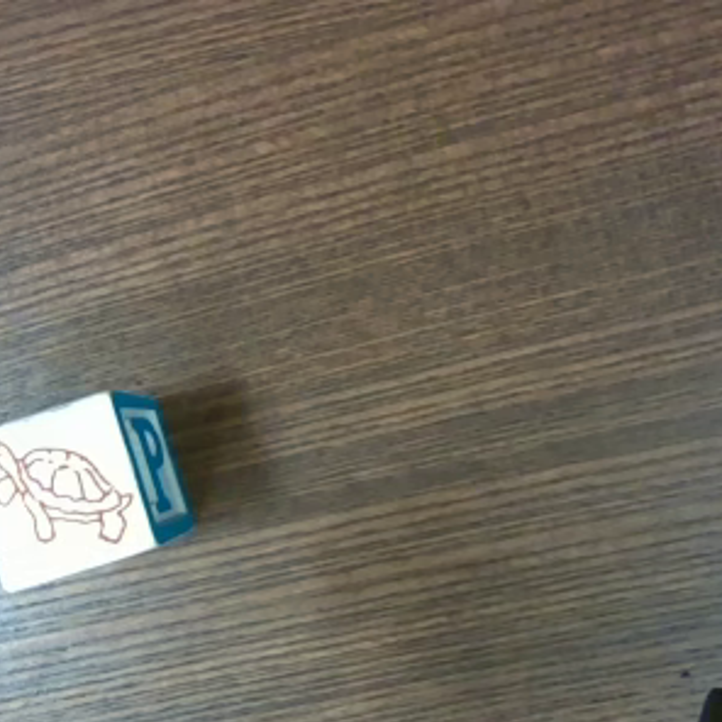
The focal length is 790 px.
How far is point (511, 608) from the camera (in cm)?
16.4
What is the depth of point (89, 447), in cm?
14.2
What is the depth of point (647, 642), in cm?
16.2
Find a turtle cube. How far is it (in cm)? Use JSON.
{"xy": [71, 471], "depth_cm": 14.2}
